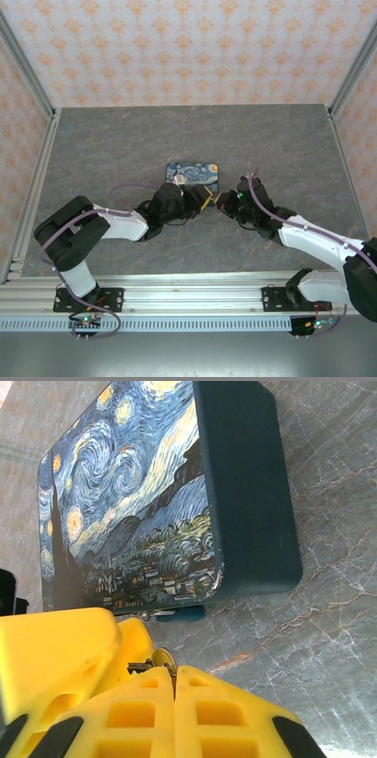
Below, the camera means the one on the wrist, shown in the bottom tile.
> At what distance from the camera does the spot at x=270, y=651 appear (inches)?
7.1 inches
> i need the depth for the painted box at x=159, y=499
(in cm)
13.8 centimetres
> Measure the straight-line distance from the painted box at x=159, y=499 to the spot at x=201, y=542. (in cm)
3.3 centimetres
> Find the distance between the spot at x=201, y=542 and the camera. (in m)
0.120 metres
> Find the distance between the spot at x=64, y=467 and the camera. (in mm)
206 millimetres
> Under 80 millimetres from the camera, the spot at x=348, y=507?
no
